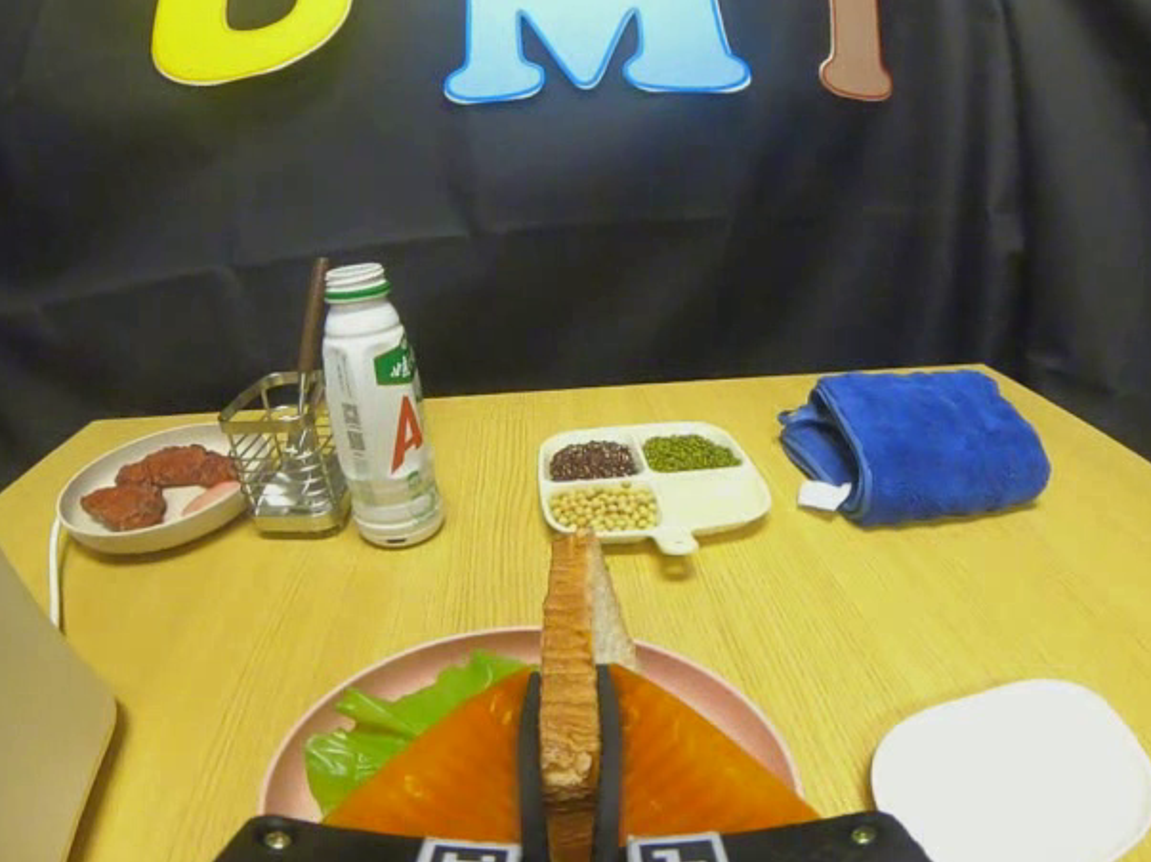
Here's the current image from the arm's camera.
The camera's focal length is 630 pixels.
Between the white bottle and the white tray, the one that comes first in depth is the white tray.
For the leafy greens versus the folded blue towel, the deeper object is the folded blue towel.
Measured across, the white bottle comes to 0.06 meters.
